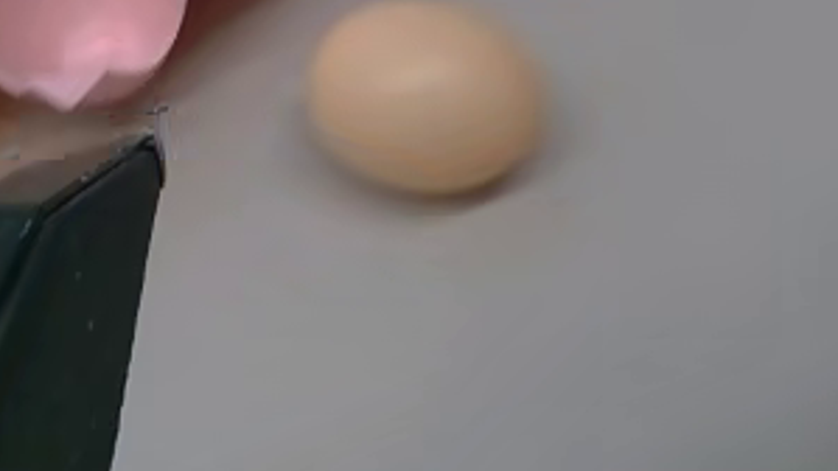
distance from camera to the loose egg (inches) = 8.2
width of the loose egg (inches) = 1.9
